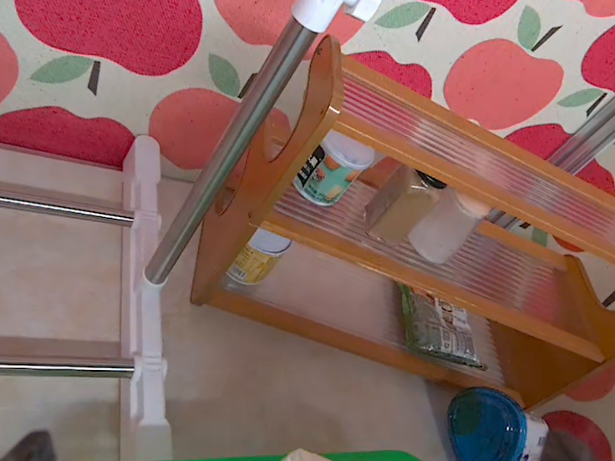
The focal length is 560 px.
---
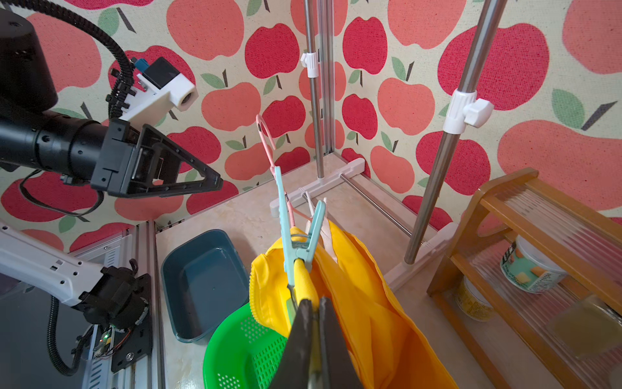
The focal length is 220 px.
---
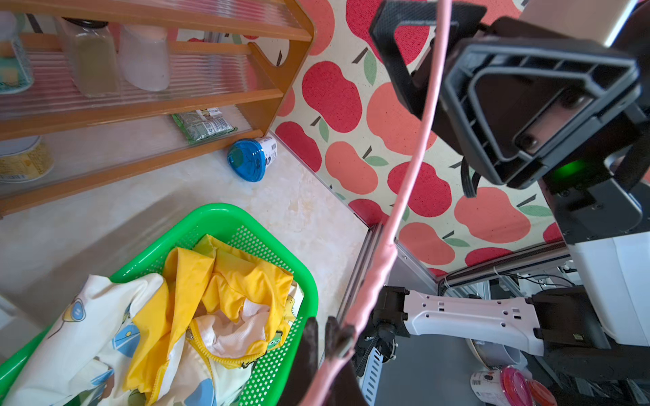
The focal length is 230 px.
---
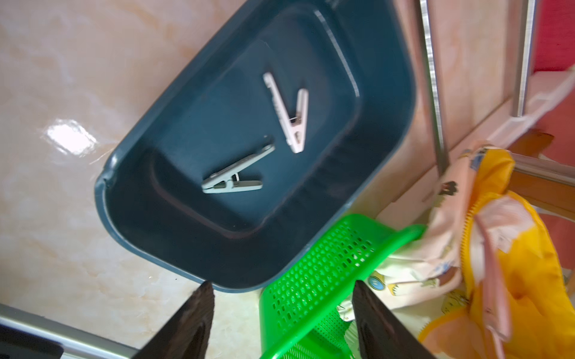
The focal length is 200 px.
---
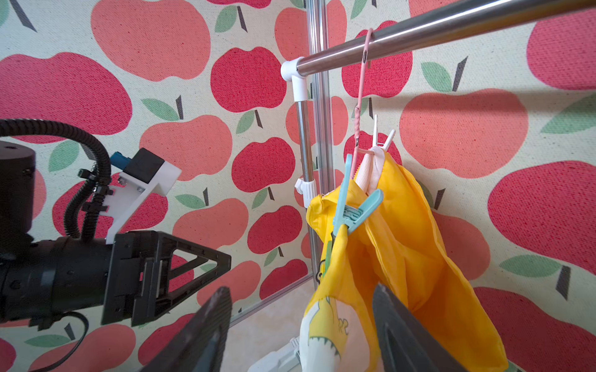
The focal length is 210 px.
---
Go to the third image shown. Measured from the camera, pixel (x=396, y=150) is 61cm away.
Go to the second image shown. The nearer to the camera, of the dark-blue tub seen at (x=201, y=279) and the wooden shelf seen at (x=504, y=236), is the wooden shelf.
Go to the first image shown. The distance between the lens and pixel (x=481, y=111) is 79cm.
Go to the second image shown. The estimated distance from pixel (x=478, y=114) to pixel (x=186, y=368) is 64cm.
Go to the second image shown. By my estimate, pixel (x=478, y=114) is 26cm from the camera.
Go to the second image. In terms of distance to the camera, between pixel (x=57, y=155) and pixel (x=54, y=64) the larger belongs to pixel (x=54, y=64).
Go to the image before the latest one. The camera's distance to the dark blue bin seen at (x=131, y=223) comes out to 14cm.
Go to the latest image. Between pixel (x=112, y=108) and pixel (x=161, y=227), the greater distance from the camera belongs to pixel (x=161, y=227).
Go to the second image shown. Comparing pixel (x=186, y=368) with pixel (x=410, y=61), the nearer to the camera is pixel (x=186, y=368).
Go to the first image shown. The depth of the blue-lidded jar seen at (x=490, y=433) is 70cm.
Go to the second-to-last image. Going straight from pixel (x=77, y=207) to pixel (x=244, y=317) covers 24cm.
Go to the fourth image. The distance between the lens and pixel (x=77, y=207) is 17cm.
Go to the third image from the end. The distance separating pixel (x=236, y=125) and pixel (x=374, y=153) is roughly 38cm.
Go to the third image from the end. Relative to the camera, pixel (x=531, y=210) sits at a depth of 55cm.
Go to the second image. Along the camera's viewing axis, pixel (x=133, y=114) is 21cm out.
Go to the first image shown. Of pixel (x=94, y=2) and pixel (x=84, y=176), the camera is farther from pixel (x=84, y=176).
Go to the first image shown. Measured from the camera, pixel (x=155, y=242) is 60cm away.
